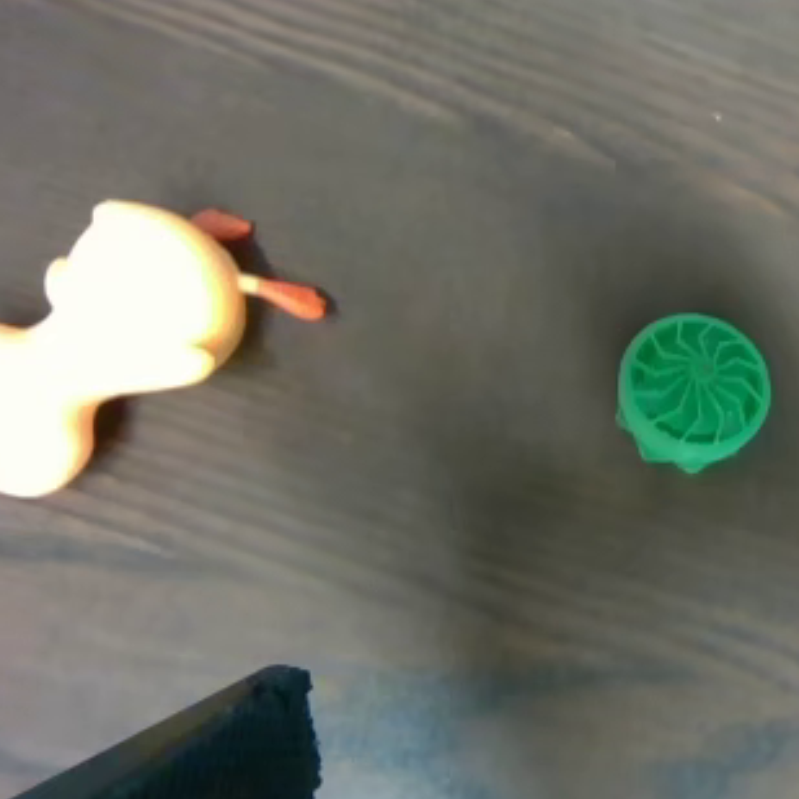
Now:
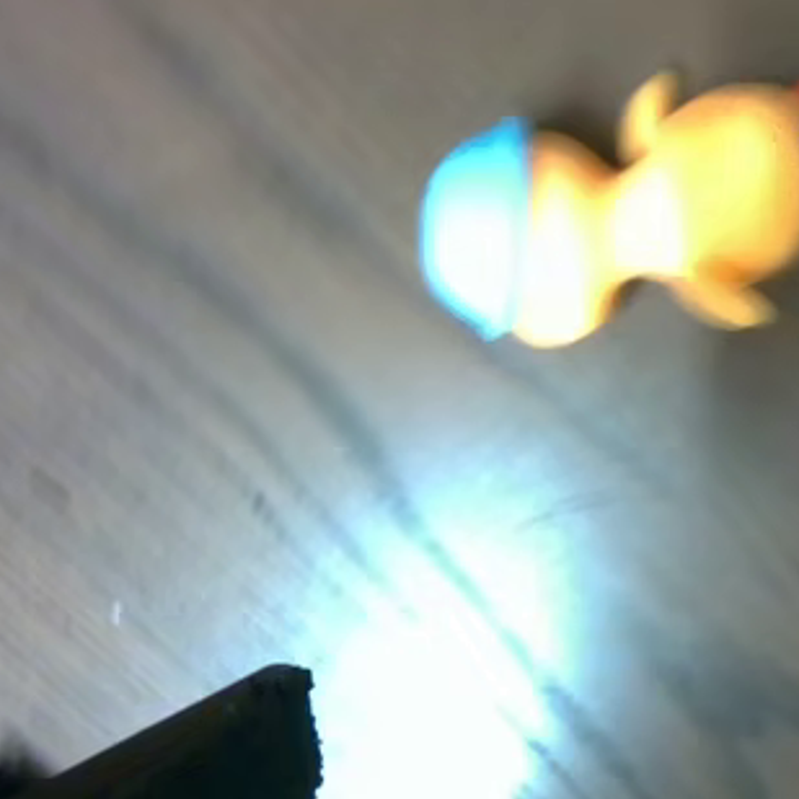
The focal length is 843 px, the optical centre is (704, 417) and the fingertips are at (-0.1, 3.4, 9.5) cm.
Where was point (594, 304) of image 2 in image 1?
[74, 436]
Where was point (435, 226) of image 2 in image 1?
out of view
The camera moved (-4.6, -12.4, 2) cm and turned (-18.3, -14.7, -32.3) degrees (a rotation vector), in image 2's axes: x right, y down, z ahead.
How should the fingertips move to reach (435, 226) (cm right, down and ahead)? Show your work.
Match in image 1: out of view, so can't triangulate
Estimated depth ≈ 21.1 cm
Right of the camera = (x - centre x) * depth / focal length = (435 - 704) * 21.1 / 843 = -6.7 cm
Down from the camera = (y - centre y) * depth / focal length = (226 - 417) * 21.1 / 843 = -4.8 cm
Offset = (right, down, depth) - fingertips = (-6.7, -4.8, 21.1) - (-0.1, 3.4, 9.5) = (-6.6, -8.2, 11.6) cm
Would closing now pinch that exact spot? no
